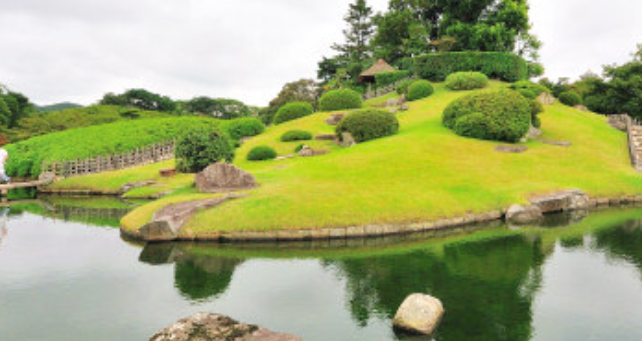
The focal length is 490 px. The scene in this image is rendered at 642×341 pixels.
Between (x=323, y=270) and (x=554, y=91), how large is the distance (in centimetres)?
6011

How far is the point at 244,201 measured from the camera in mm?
25131

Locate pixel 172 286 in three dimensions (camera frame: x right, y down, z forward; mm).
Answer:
(-4627, 3755, 16449)

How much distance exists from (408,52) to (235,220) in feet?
195

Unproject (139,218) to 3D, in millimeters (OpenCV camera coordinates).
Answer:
(-8589, 2411, 25500)

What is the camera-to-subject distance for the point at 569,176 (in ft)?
104

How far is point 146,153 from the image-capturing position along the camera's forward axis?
54.2 meters

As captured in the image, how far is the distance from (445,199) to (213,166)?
12.7 metres

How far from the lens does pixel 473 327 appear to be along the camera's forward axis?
11.4m

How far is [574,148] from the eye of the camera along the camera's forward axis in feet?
128

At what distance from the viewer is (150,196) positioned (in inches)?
1513

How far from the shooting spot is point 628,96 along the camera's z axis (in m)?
53.2

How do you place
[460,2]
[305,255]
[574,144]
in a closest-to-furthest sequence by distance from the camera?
[305,255], [574,144], [460,2]

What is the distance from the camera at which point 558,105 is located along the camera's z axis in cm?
5453

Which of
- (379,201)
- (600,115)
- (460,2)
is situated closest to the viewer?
(379,201)

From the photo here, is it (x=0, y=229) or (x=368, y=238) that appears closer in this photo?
(x=368, y=238)

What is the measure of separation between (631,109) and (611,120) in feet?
12.3

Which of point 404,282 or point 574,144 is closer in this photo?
point 404,282

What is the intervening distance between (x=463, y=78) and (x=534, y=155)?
80.5ft

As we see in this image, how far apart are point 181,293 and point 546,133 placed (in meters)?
38.4

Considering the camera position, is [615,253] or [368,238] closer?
[615,253]

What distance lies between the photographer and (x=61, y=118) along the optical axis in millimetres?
78834

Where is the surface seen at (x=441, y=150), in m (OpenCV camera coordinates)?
(9.14, -1.53, 36.12)
